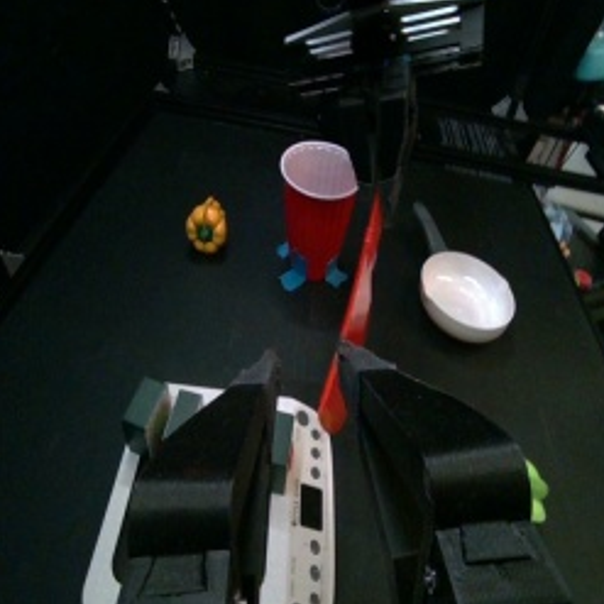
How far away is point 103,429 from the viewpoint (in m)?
0.335

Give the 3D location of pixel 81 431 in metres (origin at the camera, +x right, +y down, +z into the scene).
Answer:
(-0.192, 0.085, 0.332)

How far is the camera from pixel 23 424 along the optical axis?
32.9 centimetres

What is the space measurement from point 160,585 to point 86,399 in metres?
0.330

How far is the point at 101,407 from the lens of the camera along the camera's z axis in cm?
34.6

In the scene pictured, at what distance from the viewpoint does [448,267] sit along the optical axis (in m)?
0.474

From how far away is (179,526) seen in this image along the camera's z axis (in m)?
0.069

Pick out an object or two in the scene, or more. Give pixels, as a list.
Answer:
- knife (355, 302)

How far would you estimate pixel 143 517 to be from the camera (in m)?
0.069

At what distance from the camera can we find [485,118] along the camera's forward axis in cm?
74.9

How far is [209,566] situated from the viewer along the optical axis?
0.069m

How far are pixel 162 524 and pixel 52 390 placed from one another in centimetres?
34.9

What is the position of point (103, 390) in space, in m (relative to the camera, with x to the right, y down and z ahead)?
(-0.185, 0.062, 0.356)
